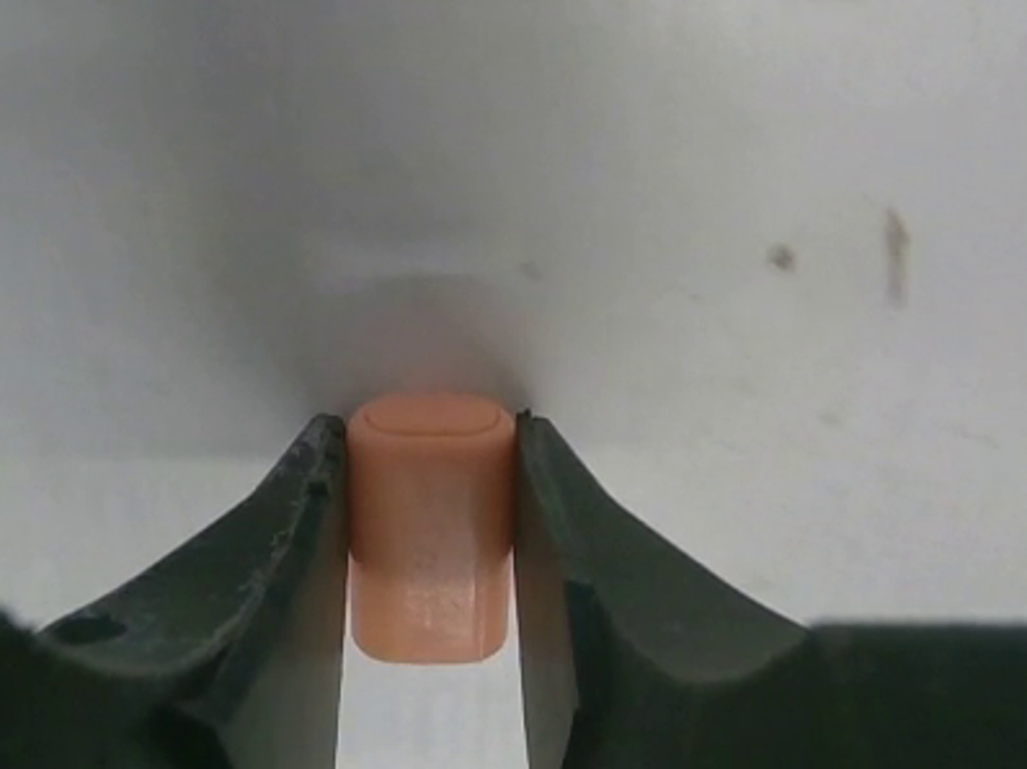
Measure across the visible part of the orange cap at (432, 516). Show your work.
True size: about 3.7 cm
Opposite edges: (432, 396), (432, 661)
Apparent size = 661 - 396 = 265 px
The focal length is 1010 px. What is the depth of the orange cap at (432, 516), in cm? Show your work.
Distance = focal length * true size / apparent size = 1010 * 3.7 / 265 = 14.1 cm
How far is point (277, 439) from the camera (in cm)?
15.1
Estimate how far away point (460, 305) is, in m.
0.141
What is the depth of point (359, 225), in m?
0.135
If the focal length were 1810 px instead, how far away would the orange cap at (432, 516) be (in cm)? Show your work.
Distance = focal length * true size / apparent size = 1810 * 3.7 / 265 = 25.3 cm
